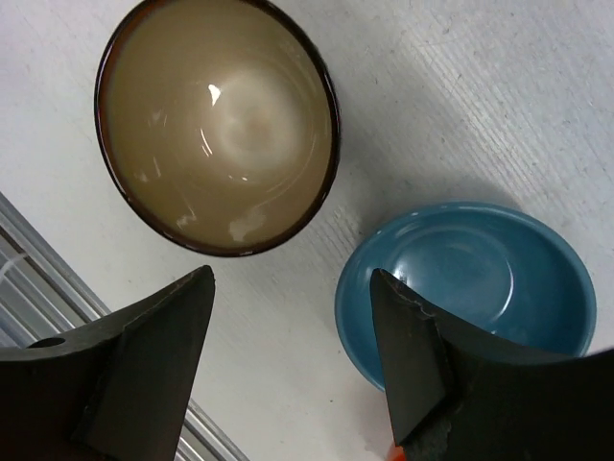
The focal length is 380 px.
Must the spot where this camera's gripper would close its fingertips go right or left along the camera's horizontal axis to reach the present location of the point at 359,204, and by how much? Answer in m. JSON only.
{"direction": "right", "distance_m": 0.036}

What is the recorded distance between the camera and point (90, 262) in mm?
279

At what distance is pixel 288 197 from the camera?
179 mm

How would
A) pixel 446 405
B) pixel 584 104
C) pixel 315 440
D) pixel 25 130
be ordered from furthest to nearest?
pixel 315 440
pixel 25 130
pixel 584 104
pixel 446 405

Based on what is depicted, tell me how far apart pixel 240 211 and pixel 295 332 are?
0.103m

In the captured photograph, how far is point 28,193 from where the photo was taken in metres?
0.270

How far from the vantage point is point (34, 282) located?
0.310 metres

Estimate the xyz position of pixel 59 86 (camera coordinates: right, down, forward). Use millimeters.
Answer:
(-156, -94, 233)

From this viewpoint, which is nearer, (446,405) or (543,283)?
(446,405)

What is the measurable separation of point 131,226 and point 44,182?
0.072 meters

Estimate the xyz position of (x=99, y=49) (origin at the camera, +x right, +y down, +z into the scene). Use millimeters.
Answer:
(-122, -110, 218)

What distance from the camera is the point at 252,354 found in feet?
0.890

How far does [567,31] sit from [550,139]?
46mm

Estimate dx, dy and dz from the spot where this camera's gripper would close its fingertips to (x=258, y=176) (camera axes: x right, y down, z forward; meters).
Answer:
(-0.020, -0.049, 0.057)

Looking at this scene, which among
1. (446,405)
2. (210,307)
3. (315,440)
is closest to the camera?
(446,405)

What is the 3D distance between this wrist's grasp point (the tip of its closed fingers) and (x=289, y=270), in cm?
9.0

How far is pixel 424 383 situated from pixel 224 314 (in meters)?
0.201

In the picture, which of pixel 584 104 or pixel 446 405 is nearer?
pixel 446 405

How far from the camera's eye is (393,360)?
0.112 metres

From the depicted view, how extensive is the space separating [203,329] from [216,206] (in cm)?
7.9

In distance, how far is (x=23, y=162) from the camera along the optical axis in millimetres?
261

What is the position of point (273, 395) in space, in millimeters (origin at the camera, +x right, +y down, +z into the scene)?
(-25, 119, 280)

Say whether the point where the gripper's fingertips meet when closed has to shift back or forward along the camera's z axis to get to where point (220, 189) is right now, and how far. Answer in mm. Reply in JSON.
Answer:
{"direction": "forward", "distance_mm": 56}

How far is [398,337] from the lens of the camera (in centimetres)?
10.7

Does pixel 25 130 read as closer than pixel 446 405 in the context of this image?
No

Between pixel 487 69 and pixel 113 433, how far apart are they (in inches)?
7.83

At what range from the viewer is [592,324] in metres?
0.163
